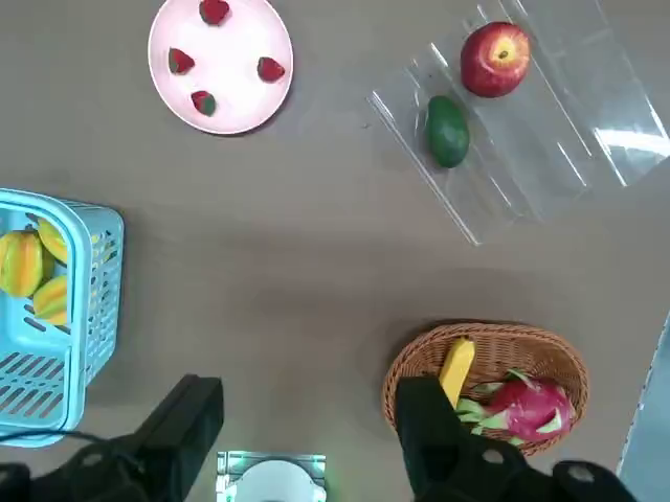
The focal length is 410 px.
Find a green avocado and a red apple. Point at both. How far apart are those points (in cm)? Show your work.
Green avocado: at (447, 130), depth: about 53.7 cm
Red apple: at (494, 58), depth: about 44.7 cm
Difference across the image: about 6.0 cm
Depth difference = 53.7 - 44.7 = 9.0 cm
Distance = sqrt(difference across the image^2 + depth difference^2) = sqrt(6.0^2 + 9.0^2) = 10.8 cm
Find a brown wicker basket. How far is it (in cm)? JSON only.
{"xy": [492, 350], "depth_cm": 69.7}
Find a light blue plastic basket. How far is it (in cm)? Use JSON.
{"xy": [106, 272], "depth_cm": 57.6}
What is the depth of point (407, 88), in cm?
60.1
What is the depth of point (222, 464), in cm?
73.9
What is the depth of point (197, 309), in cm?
66.6
